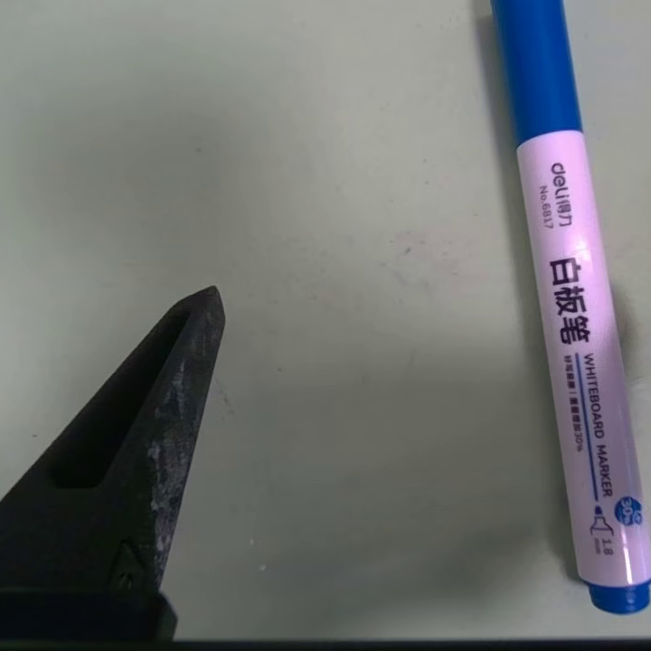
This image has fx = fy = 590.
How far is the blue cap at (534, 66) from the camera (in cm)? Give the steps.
Real size ~ 1.5 cm
Edges: (505, 72), (570, 60)
Size in the image = sqrt((570 - 505)**2 + (72 - 60)**2) = 66 px
Depth = focal length * real size / size in the image = 590 * 1.5 / 66 = 13.4 cm
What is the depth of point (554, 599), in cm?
13.9
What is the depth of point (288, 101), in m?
0.147
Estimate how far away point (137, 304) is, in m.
0.145
